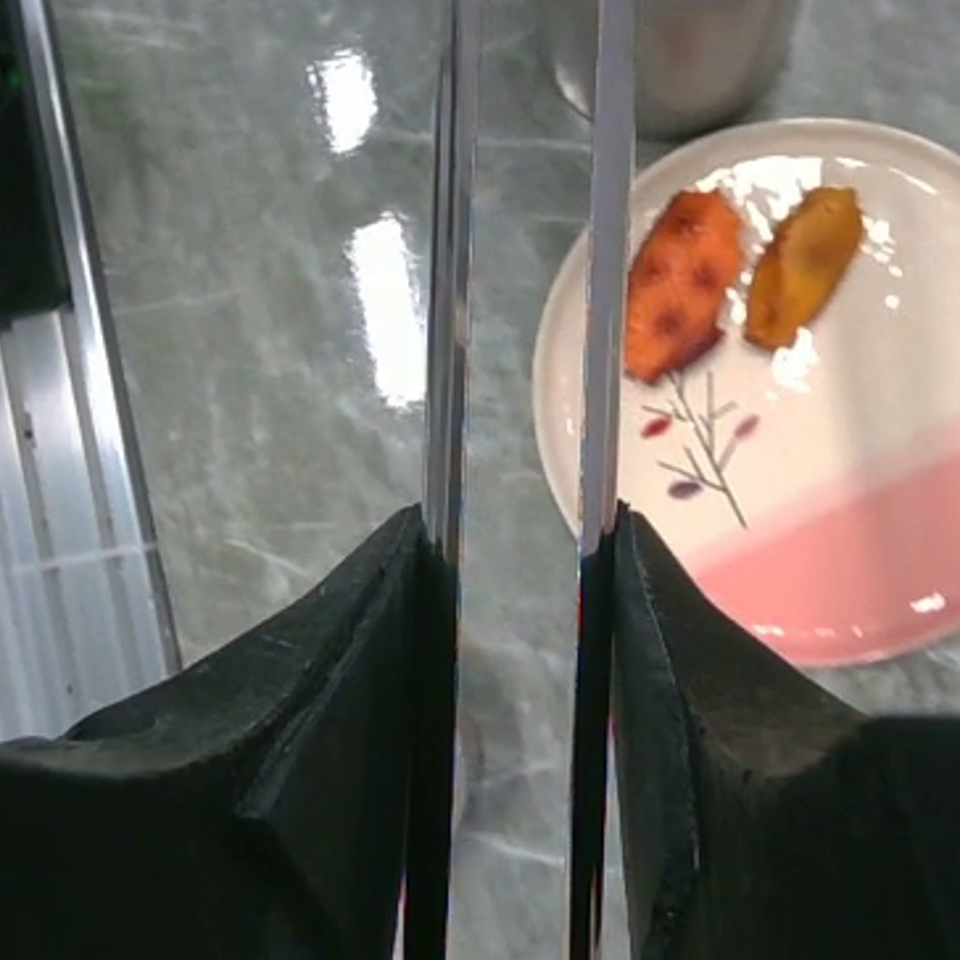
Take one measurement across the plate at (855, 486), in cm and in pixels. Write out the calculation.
Real size ~ 20.4 cm
Opposite edges: (848, 659), (871, 124)
Size in the image = sqrt((871 - 848)**2 + (659 - 124)**2) = 535 px
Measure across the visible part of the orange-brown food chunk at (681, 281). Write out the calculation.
Real size ~ 7.6 cm
Opposite edges: (647, 383), (711, 193)
Size in the image = sqrt((711 - 647)**2 + (383 - 193)**2) = 200 px
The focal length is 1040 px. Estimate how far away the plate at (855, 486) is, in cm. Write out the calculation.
Depth = focal length * real size / size in the image = 1040 * 20.4 / 535 = 39.7 cm
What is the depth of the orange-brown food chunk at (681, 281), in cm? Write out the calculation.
Depth = focal length * real size / size in the image = 1040 * 7.6 / 200 = 39.5 cm
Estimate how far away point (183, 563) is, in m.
0.438
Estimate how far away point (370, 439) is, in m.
0.429
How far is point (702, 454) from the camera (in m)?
0.406
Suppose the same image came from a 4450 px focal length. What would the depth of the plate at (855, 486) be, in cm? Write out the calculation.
Depth = focal length * real size / size in the image = 4450 * 20.4 / 535 = 169.7 cm
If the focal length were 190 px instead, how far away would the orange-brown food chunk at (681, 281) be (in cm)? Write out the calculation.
Depth = focal length * real size / size in the image = 190 * 7.6 / 200 = 7.2 cm
